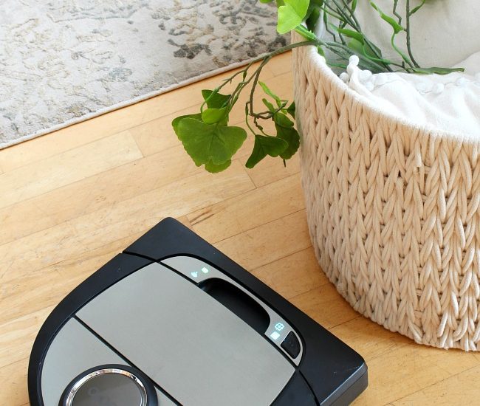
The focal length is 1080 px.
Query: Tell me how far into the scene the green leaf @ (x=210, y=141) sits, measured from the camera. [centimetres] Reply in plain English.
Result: Relative to the camera, the green leaf @ (x=210, y=141) sits at a depth of 136.6 centimetres.
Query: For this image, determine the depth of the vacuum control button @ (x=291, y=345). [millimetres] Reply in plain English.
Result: Looking through the camera, the vacuum control button @ (x=291, y=345) is about 1372 millimetres away.
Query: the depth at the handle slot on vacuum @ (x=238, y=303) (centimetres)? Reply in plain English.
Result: The z-distance from the camera to the handle slot on vacuum @ (x=238, y=303) is 143.5 centimetres.
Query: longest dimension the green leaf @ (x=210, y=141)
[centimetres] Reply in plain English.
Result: Measured along its longest side, the green leaf @ (x=210, y=141) is about 8.0 centimetres.
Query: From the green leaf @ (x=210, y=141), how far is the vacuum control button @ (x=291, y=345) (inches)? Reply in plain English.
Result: The distance separating the green leaf @ (x=210, y=141) and the vacuum control button @ (x=291, y=345) is roughly 10.9 inches.
